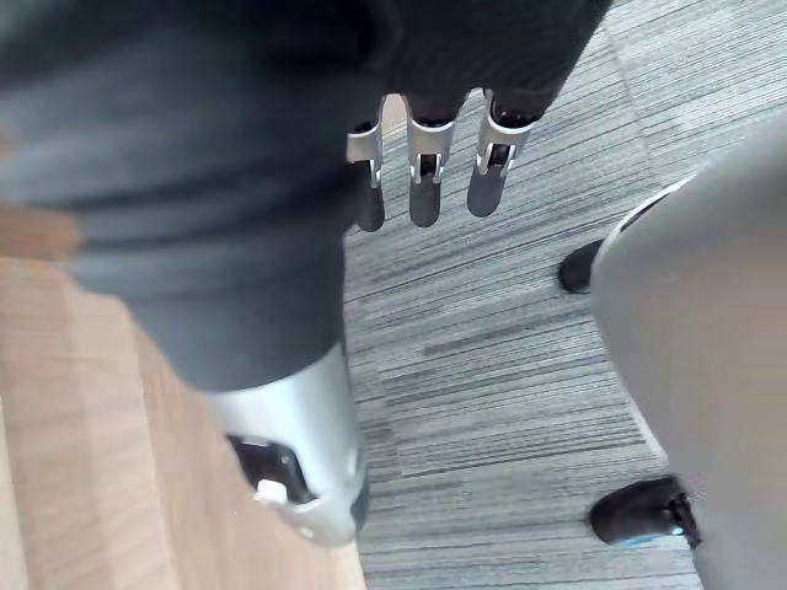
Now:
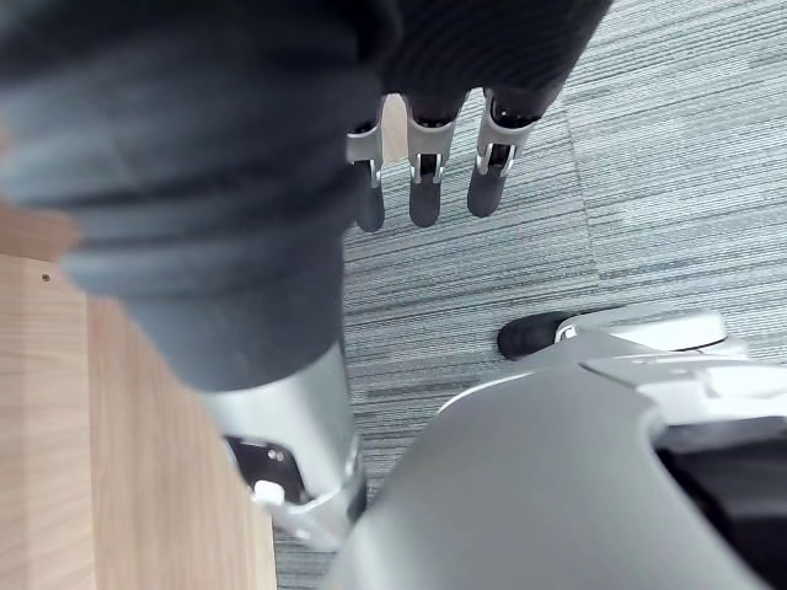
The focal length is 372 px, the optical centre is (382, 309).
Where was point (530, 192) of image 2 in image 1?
[575, 112]
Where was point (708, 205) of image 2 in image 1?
[771, 95]
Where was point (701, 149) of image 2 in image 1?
[755, 37]
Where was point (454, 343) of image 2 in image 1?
[510, 286]
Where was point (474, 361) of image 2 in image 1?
[534, 301]
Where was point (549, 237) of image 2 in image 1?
[602, 157]
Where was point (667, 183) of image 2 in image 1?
[723, 79]
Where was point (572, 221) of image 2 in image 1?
[626, 135]
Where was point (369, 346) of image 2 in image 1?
[419, 303]
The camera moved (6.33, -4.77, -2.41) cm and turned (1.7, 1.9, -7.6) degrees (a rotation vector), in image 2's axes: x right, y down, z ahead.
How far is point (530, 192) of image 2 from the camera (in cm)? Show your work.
Same point in image 1: (575, 112)
Lens distortion: small
With the camera's turn undone = (575, 112) rotated by (-1.7, -1.9, 7.6) degrees = (580, 155)
Parallax in x = 580 - 530 = 50 px
Pixels from centre = 580 - 382 = 198 px
Depth = (focal length * move right - pixels from centre * move ahead) / parallax = (372 * 6.33 - 198 * (-2.41)) / 50 = (2354.76 - (-477.18)) / 50 = 2831.94 / 50 = 56.6 cm
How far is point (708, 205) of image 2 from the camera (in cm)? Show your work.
Same point in image 1: (771, 95)
Lens distortion: too large to triangulate
Estimated depth ≈ 49.6 cm
